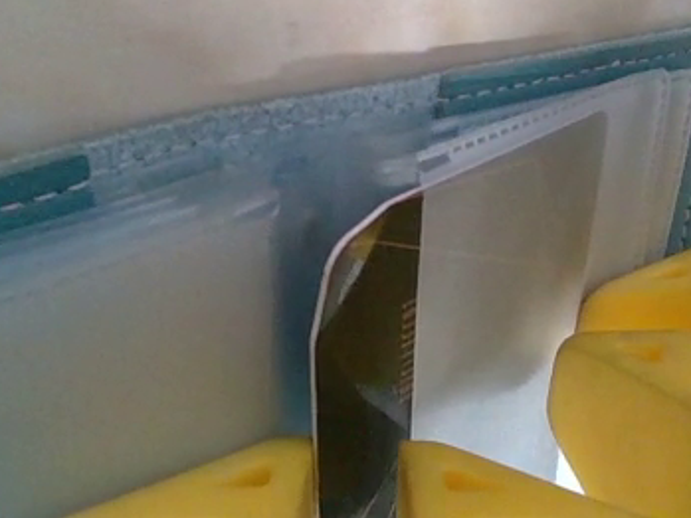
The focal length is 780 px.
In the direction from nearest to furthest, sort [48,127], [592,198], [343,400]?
[48,127], [343,400], [592,198]

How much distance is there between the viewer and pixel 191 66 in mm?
76

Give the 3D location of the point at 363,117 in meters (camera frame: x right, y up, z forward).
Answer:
(0.002, 0.016, 0.087)

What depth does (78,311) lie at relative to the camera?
8.0 centimetres

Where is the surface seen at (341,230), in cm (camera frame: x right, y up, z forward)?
(0.0, 0.3, 9.1)

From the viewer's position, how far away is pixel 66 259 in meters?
0.08

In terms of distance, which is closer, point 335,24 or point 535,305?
point 335,24

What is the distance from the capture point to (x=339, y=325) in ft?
0.30

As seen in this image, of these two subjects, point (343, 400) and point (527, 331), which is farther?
point (527, 331)

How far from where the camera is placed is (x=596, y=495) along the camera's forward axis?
4.22 inches

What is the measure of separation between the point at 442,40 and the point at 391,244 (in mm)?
25

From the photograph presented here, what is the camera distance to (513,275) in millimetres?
112

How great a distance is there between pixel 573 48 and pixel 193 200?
0.06m

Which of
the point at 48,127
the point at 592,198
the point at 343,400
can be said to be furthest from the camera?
the point at 592,198

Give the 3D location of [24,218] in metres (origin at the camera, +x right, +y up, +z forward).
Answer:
(-0.030, 0.004, 0.073)

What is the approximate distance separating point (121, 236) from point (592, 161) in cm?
6.8

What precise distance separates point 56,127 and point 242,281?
0.087 feet

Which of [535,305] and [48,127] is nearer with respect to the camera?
[48,127]

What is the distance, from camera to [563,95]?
0.10m

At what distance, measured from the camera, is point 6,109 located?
6.9cm

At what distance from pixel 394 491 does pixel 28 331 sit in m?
0.05

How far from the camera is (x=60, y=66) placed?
0.07 meters

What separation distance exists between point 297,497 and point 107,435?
0.02 meters
